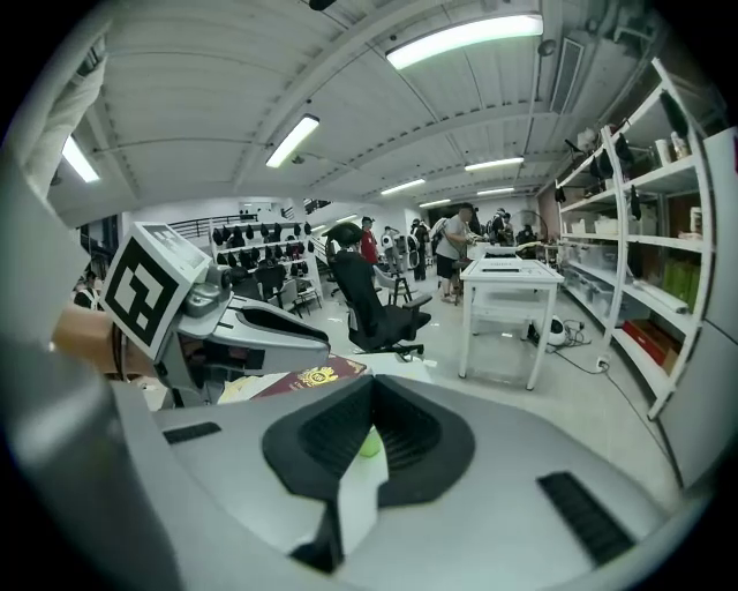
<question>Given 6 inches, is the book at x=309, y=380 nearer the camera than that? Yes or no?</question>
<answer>no</answer>
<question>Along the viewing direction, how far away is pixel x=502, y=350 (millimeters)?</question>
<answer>I'd estimate 1404 millimeters.</answer>
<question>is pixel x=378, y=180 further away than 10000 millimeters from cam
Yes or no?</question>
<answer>no</answer>
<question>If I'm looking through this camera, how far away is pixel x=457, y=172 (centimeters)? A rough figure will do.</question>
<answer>About 371 centimeters from the camera.</answer>
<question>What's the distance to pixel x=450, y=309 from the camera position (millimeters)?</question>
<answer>Pixel x=450, y=309 sits about 2529 millimeters away.</answer>
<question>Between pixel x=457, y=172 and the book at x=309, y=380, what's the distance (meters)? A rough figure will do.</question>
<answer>About 5.18 meters.</answer>
